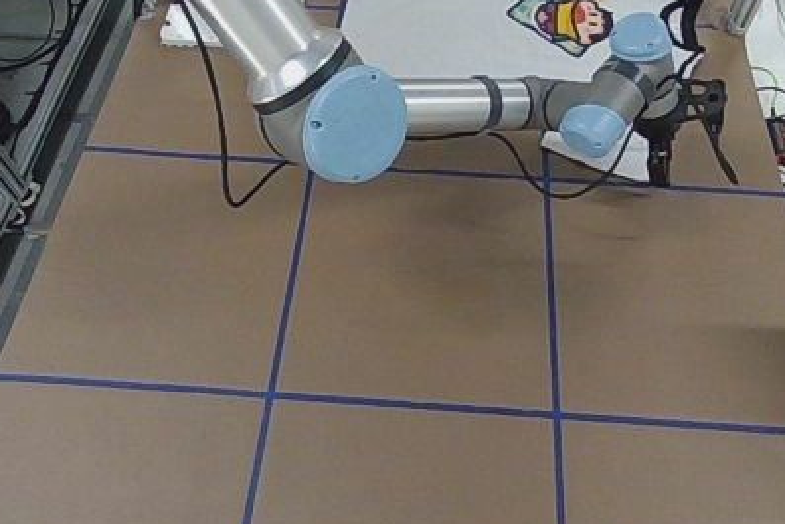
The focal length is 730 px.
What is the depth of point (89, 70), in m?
2.540
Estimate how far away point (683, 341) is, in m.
1.067
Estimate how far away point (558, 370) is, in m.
1.044
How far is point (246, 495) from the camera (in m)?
0.945
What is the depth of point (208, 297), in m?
1.107
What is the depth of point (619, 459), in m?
0.972
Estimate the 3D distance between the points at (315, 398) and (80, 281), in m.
0.415
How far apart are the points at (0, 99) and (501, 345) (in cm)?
193.6
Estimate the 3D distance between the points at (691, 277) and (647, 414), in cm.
23.8
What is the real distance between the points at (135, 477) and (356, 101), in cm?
61.1
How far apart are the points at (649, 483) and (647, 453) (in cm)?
3.9
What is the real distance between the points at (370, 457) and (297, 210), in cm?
41.5
